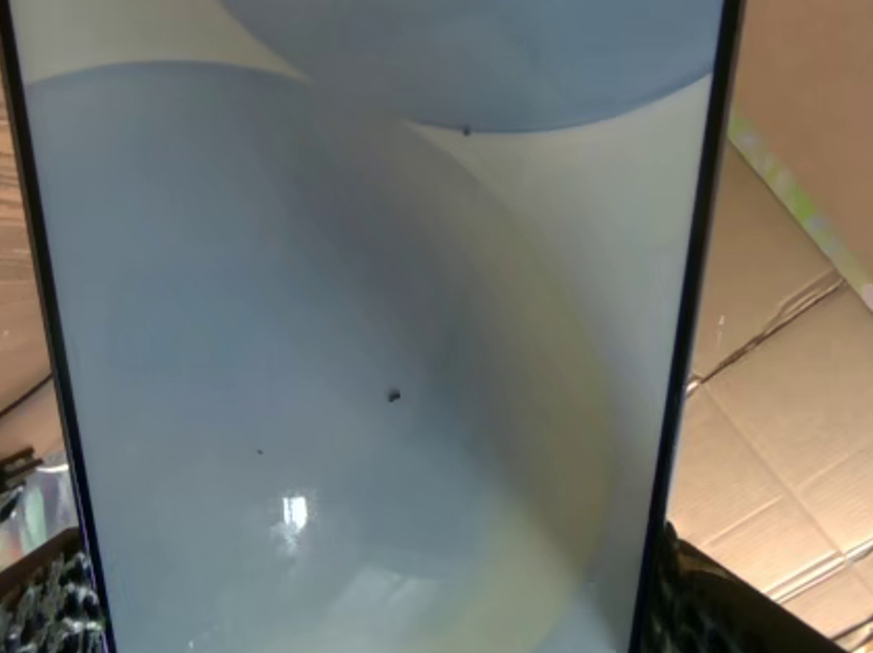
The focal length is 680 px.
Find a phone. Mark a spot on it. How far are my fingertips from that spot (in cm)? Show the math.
Where the fingertips would meet: pixel (379, 564), depth ≈ 9.5 cm
Phone: pixel (368, 150), depth ≈ 6.9 cm
Ahead = object depth − fingertip depth = 6.9 − 9.5 = -2.6 cm
Right of the fingertips ≈ -0.1 cm
Down from the fingertips ≈ -5.2 cm
Distance = √(ahead² + right² + down²) = √((-2.6)² + (-0.1)² + (-5.2)²) = 5.8 cm
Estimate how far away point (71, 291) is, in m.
0.075
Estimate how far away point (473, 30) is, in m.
0.066
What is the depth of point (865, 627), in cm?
88.9
